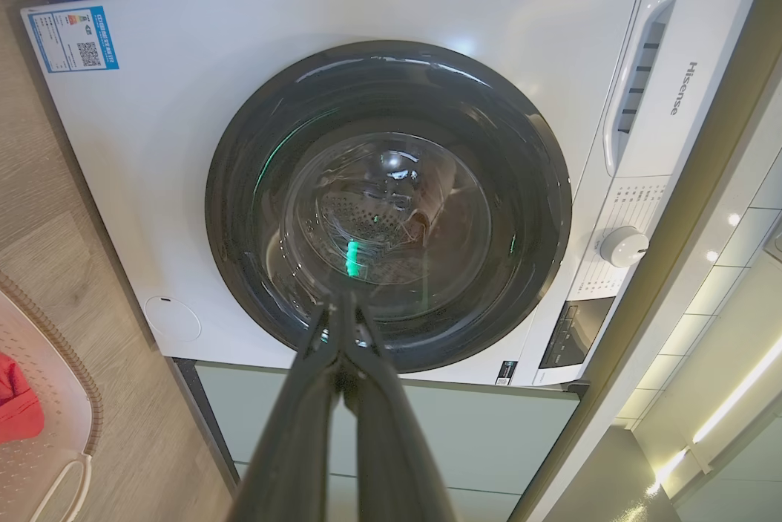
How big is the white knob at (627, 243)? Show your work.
Actual size ≈ 5.1 cm
Endpoints: (609, 261), (639, 232)
Size in pixels = √((639 - 609)² + (261 - 232)²) = 42 px
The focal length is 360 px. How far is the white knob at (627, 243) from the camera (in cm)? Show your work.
Depth = focal length · actual size / size in pixels = 360 · 5.1 / 42 = 43.7 cm
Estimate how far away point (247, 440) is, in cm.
92.6
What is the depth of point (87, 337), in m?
0.59
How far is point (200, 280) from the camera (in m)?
0.61
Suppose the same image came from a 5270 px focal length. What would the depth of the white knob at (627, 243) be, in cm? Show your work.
Depth = focal length · actual size / size in pixels = 5270 · 5.1 / 42 = 639.9 cm
